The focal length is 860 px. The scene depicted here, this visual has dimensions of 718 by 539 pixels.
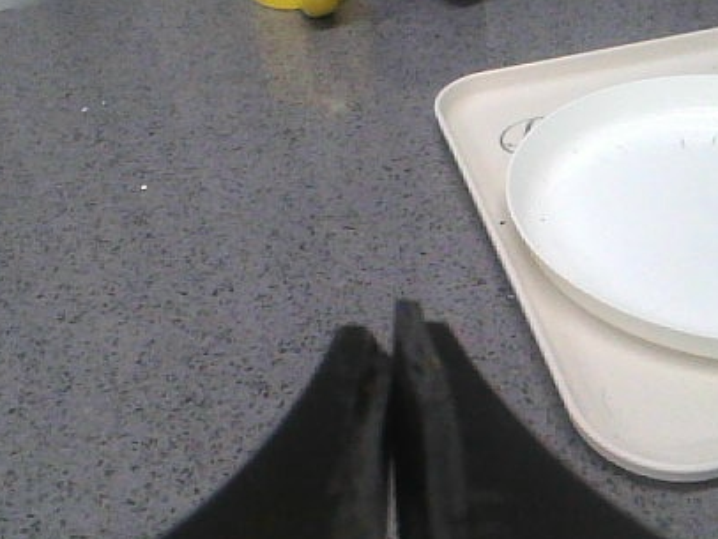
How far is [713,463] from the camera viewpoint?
0.908 feet

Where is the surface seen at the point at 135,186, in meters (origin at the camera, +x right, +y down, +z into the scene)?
(-0.115, -0.043, 0.450)

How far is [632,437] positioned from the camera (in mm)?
296

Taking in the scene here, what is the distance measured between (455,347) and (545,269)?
24.4 cm

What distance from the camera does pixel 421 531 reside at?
0.093 meters

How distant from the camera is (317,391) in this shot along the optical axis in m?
0.101

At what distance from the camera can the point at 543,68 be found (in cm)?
47.3

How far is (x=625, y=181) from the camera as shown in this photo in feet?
1.304

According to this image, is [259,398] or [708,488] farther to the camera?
[259,398]

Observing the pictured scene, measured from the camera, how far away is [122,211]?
1.425 feet

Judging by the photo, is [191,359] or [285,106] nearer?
[191,359]

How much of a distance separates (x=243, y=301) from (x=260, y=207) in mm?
65

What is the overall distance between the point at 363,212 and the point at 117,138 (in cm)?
16.6

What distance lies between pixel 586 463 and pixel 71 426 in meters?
0.185

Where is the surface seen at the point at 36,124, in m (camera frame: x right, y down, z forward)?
(-0.190, -0.086, 0.514)

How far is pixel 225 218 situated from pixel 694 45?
28.0cm

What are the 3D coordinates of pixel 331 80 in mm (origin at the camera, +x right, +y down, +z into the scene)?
(-17, -113, 513)

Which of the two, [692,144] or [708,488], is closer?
[708,488]

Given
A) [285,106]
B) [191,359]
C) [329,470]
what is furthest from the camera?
[285,106]

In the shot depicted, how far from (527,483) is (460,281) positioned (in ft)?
0.941

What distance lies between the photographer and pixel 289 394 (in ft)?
1.086

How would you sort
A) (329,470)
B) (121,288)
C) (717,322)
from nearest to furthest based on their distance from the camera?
1. (329,470)
2. (717,322)
3. (121,288)

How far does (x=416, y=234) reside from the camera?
39.2 centimetres
